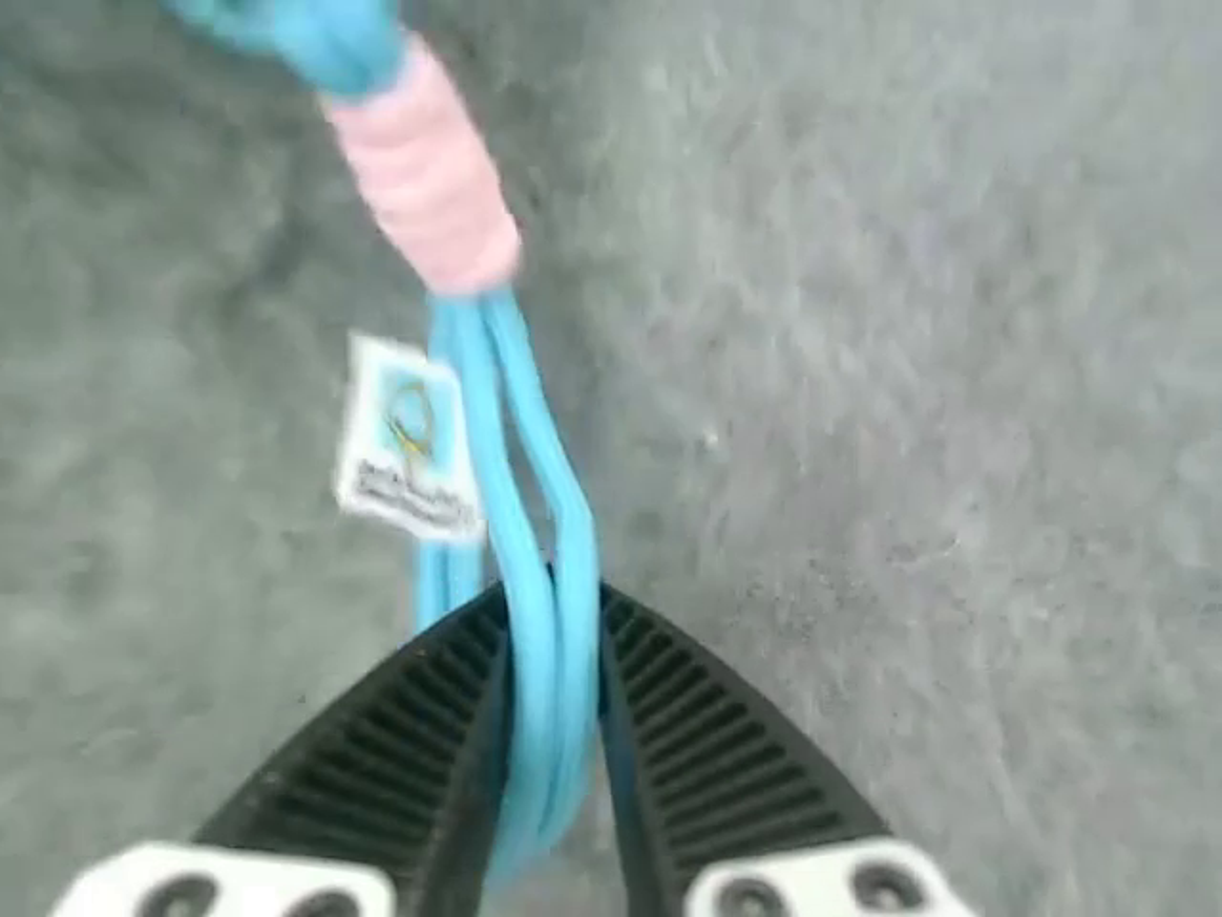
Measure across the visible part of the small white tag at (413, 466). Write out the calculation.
True size ≈ 3.3 cm
Opposite edges: (406, 529), (426, 356)
Size in the image = √((426 - 406)² + (529 - 356)²) = 174 px
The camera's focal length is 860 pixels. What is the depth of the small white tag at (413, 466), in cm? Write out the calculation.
Distance = focal length × true size / size in the image = 860 × 3.3 / 174 = 16.3 cm
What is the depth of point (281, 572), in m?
0.155
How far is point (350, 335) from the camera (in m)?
0.165
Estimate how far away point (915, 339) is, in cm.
21.8
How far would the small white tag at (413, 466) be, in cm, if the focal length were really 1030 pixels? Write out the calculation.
Distance = focal length × true size / size in the image = 1030 × 3.3 / 174 = 19.5 cm
